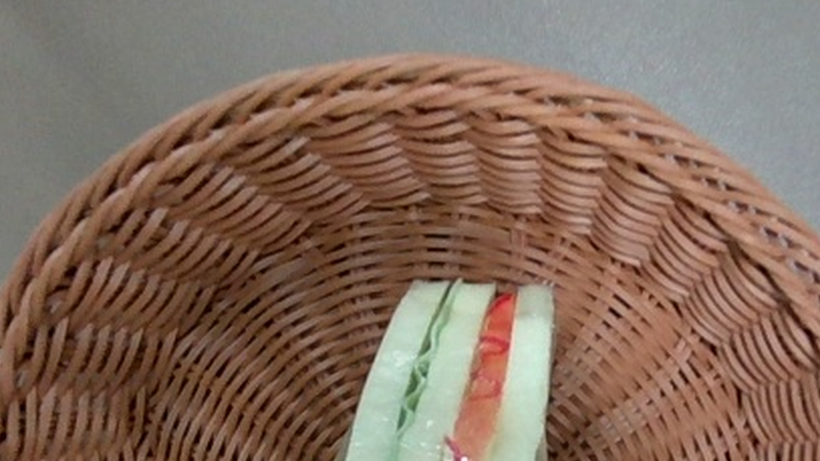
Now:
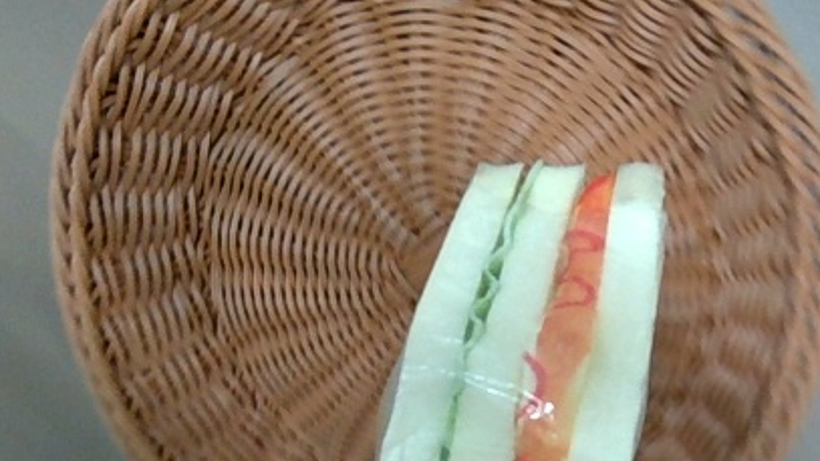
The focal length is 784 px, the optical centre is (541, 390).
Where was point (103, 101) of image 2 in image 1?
[50, 296]
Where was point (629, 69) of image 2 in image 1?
[693, 343]
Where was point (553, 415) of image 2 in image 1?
moved
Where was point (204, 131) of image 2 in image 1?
[172, 327]
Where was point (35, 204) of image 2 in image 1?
out of view
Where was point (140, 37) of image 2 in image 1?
[114, 230]
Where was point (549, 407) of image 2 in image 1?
moved
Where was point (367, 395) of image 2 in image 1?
out of view
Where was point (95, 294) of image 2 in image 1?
out of view
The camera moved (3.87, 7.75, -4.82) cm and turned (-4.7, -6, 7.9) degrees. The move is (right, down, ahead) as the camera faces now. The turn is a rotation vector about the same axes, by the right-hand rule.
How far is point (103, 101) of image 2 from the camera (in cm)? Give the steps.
Match in image 1: (50, 296)
Lens distortion: small
Corrected for the turn = (50, 296) rotated by (4.7, 6, -7.9) degrees = (142, 298)
Shift in y = 298 - 101 = 197 px
Pixels from centre = 298 - 390 = -92 px
Depth = (focal length * move down - pixels from centre * move ahead) / shift = (784 * 7.75 - (-92) * (-4.82)) / 197 = (6076 - 443.44) / 197 = 5632.56 / 197 = 28.6 cm
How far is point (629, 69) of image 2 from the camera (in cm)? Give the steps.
Match in image 1: (693, 343)
Lens distortion: small
Corrected for the turn = (693, 343) rotated by (4.7, 6, -7.9) degrees = (769, 249)
Shift in y = 249 - 69 = 180 px
Pixels from centre = 249 - 390 = -141 px
Depth = (focal length * move down - pixels from centre * move ahead) / shift = (784 * 7.75 - (-141) * (-4.82)) / 180 = (6076 - 679.62) / 180 = 5396.38 / 180 = 30.0 cm
